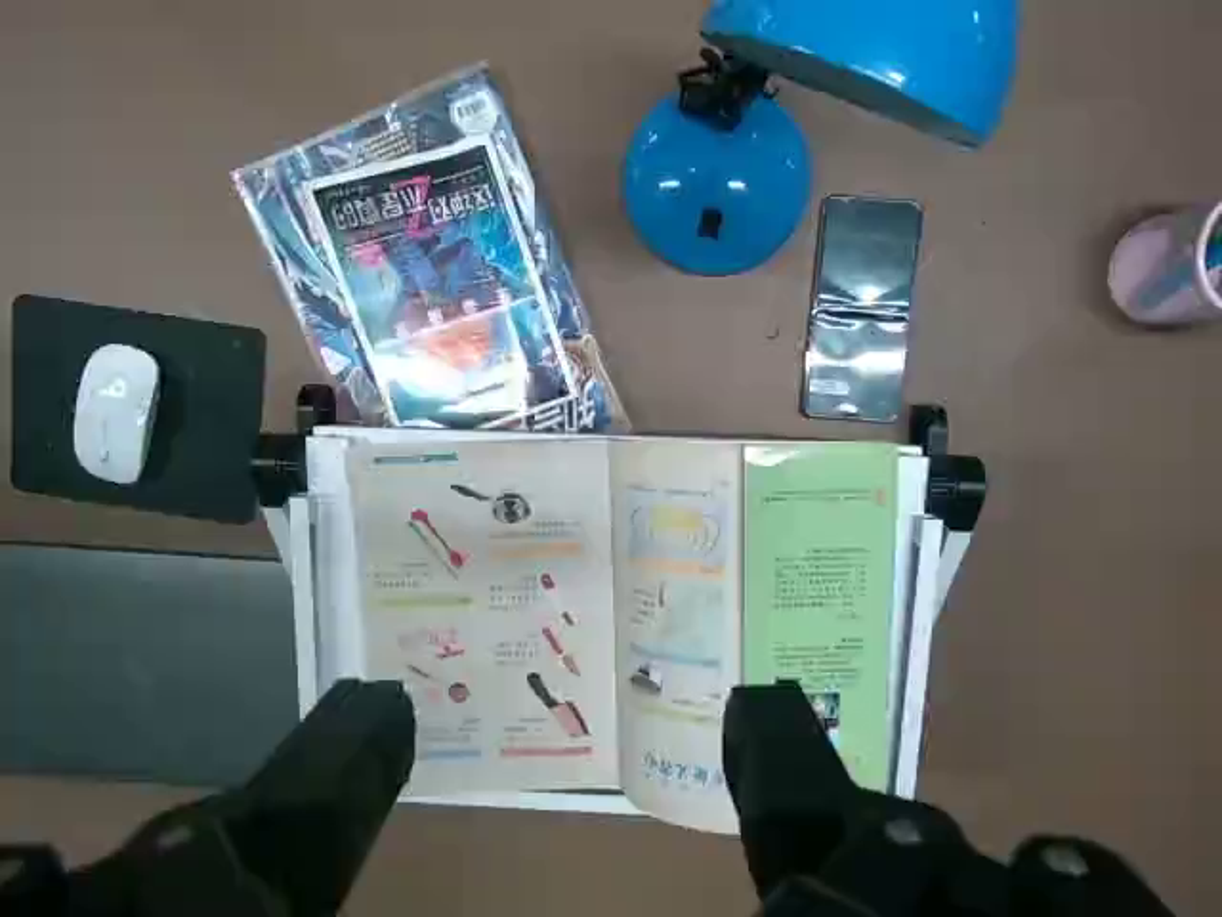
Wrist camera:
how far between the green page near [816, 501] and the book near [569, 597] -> Looks like 0.169 metres.
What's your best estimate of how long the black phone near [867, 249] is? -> I'd guess 0.165 metres.
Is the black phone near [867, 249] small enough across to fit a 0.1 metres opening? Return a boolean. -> True
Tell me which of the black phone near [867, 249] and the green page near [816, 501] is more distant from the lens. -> The black phone, it's more distant.
